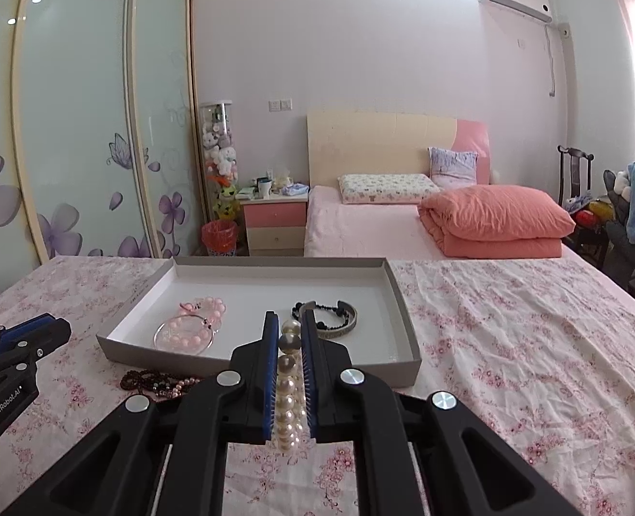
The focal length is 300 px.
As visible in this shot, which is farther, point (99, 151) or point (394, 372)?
point (99, 151)

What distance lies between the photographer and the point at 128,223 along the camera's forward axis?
133.7cm

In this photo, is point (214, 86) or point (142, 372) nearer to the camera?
point (142, 372)

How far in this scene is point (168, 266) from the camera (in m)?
0.41

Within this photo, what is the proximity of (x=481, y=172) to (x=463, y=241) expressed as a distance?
1.34m

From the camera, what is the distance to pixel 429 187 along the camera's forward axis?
1808 mm

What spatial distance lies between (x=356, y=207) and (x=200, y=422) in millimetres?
1751

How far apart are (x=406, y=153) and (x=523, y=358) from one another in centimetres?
209.1

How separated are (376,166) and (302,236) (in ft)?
2.52

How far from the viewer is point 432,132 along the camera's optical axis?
6.651 feet

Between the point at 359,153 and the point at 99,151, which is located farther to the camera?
the point at 359,153

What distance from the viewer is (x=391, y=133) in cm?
204.4

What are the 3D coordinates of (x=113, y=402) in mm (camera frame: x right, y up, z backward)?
(-190, -142, -210)

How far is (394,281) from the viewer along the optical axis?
362mm

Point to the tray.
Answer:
(406, 357)

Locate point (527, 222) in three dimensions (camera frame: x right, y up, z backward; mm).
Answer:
(896, 136, -1028)

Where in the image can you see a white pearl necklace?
(288, 395)

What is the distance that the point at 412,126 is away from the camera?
6.630 feet

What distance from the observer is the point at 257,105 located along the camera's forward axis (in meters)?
2.03
